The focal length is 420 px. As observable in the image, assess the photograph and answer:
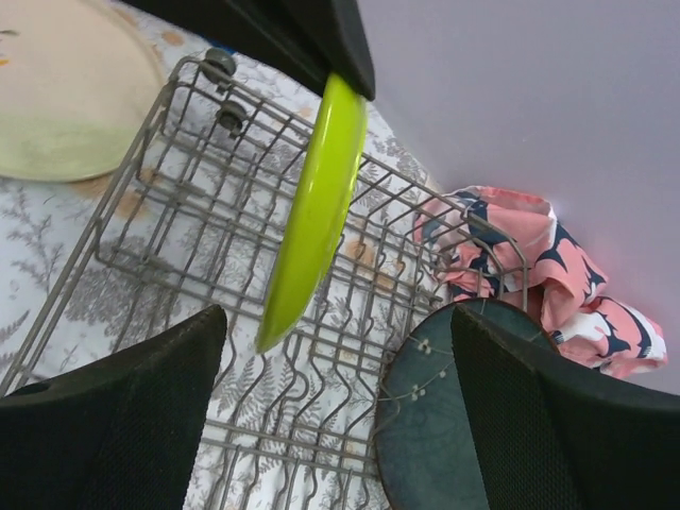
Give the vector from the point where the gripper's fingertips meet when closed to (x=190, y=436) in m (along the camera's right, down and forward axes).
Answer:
(-0.039, 0.029, -0.037)

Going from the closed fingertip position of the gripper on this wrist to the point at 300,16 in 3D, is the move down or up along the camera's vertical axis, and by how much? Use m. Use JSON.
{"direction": "up", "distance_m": 0.078}

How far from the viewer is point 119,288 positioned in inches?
14.15

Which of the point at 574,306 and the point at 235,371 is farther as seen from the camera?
the point at 574,306

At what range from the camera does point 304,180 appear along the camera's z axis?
11.9cm

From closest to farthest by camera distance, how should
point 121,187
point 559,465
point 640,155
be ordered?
point 559,465 < point 121,187 < point 640,155

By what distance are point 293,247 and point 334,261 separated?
348 millimetres

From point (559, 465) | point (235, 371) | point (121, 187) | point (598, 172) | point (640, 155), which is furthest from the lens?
point (598, 172)

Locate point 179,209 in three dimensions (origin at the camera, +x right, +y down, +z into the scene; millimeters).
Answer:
(-154, -47, 396)

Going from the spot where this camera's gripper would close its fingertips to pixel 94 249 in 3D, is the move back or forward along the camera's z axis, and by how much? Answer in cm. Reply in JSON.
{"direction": "forward", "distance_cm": 17.7}

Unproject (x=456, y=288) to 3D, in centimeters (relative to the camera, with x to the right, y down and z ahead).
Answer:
(14.8, 3.7, 53.4)

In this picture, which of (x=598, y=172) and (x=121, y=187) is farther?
(x=598, y=172)

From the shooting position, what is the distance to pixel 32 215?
13.54 inches

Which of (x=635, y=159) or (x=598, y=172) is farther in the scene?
(x=598, y=172)

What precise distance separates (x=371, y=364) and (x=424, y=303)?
10.9 cm

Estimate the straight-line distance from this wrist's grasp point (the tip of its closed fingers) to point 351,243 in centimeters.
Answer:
34.4

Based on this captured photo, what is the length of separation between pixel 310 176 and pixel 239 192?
12.99 inches

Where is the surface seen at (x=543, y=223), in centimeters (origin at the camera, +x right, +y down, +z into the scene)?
(24.9, -4.4, 50.8)

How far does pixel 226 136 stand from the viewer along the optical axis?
45.5cm

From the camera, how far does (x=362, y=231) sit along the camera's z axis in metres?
0.50

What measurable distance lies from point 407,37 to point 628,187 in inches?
12.45

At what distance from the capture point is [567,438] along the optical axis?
0.07 m

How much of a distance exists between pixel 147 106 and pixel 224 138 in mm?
81

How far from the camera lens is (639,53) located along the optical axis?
394 mm

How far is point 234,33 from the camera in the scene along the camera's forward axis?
0.11 metres

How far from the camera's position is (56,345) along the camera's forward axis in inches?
12.84

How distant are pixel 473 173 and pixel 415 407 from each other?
0.33 metres
